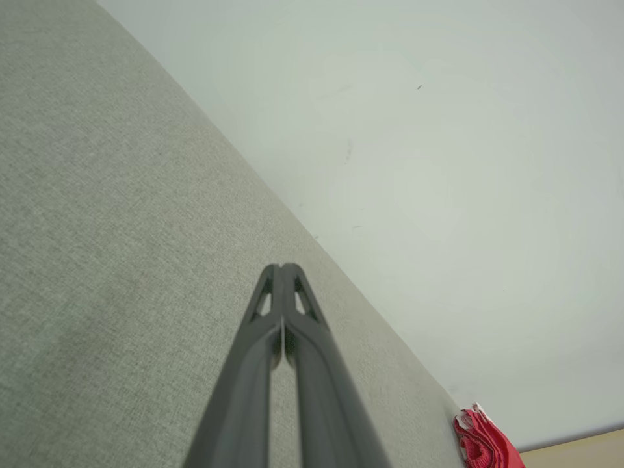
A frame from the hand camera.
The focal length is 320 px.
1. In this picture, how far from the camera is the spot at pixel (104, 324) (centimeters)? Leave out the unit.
14.0
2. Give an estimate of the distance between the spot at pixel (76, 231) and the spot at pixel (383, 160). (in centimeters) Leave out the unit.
57.2
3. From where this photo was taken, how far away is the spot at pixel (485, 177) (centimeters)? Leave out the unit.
65.3
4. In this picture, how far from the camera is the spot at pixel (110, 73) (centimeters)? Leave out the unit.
24.1
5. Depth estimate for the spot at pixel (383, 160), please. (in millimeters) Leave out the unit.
640
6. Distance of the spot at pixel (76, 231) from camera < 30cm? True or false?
True
